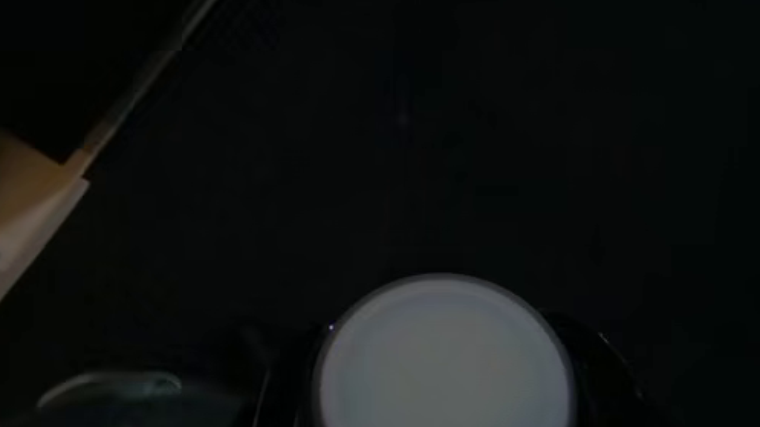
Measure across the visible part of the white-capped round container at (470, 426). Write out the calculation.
Physical size ≈ 3.1 cm
Endpoints: (315, 426), (572, 426)
Apparent size = 572 − 315 = 257 px
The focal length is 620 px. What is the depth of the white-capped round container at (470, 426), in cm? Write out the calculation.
Distance from the camera = focal length × physical size ÷ apparent size = 620 × 3.1 ÷ 257 = 7.5 cm
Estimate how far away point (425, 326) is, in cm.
8.2
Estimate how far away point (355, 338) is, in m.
0.081
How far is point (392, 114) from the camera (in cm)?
68.9
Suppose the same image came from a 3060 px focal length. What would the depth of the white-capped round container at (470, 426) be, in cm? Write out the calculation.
Distance from the camera = focal length × physical size ÷ apparent size = 3060 × 3.1 ÷ 257 = 36.9 cm
